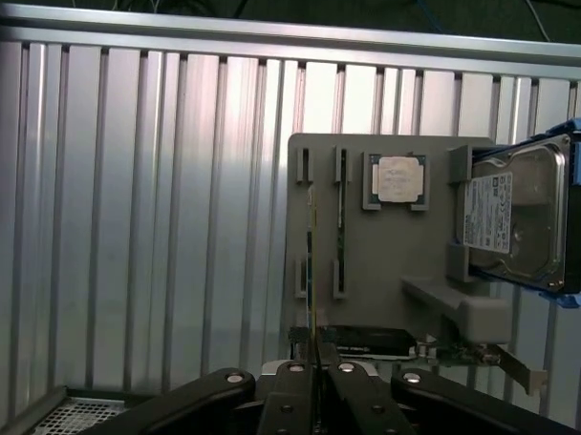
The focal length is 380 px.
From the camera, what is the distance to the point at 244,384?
3.80 inches

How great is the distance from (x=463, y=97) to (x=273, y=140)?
0.197 meters

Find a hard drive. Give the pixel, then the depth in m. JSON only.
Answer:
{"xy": [515, 217], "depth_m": 0.272}

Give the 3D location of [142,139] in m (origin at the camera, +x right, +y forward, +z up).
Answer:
(-0.148, 0.378, 0.078)

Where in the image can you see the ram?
[311,271]

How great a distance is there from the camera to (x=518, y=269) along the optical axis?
267 millimetres

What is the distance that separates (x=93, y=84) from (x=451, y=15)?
4.035ft

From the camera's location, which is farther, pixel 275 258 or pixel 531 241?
pixel 275 258

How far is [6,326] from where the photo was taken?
1.230 ft

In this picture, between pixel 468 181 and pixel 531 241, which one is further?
pixel 468 181

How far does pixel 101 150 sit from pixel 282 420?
0.370 m

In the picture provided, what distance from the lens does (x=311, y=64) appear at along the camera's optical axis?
1.243ft

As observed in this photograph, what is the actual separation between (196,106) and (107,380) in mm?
293

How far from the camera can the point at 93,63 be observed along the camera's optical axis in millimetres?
377

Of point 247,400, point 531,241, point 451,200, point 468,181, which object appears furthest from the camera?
point 451,200

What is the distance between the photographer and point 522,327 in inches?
15.04

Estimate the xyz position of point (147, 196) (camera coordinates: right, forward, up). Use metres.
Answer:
(-0.144, 0.378, 0.022)

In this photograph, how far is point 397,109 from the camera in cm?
38.0

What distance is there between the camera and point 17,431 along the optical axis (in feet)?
0.987
